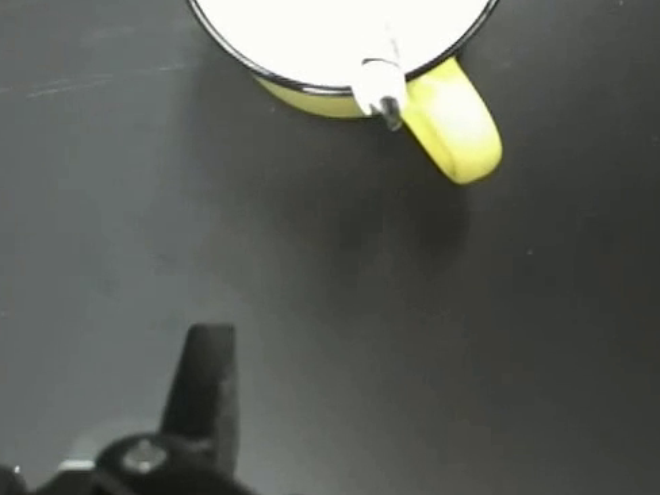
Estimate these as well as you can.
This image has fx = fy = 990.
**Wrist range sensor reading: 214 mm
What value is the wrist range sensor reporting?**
The wrist range sensor is reporting 214 mm.

**If I'm looking through this camera, how far away is the spot at x=277, y=345? Tell me briefly.**
Estimated at 14.0in.

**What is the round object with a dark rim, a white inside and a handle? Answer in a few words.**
A mug

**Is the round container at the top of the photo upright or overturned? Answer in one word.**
Upright

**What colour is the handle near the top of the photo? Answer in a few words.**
Yellow

**The spot seen at x=382, y=83 is how far from the camera? Tell me briefly.**
9.7in.

**depth from camera for the spot at x=295, y=463
Tell me briefly.**
Its depth is about 14.0in.

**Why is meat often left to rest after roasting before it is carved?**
Resting helps the meat keep more of its juices when it is cut.

